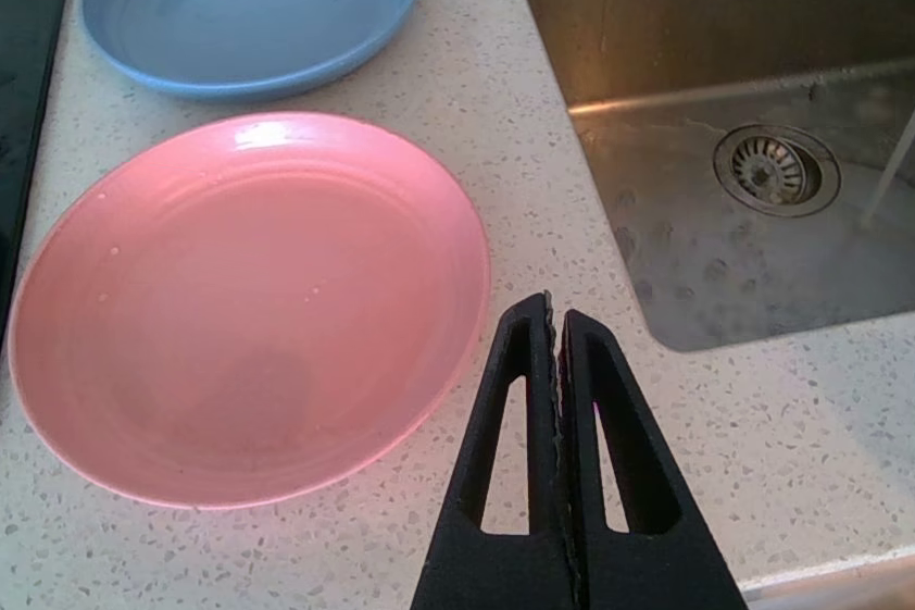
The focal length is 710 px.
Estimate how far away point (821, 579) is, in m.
0.271
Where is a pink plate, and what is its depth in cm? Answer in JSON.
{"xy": [253, 297], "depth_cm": 32.0}
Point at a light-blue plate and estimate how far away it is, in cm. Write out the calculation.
Position in the image: (220, 25)
Edge pixels: (85, 26), (399, 26)
Apparent span = 399 - 85 = 314 px
Real span ~ 17.5 cm
Distance = focal length * real span / apparent span = 710 * 17.5 / 314 = 39.6 cm
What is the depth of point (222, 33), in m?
0.422
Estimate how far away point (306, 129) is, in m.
0.345
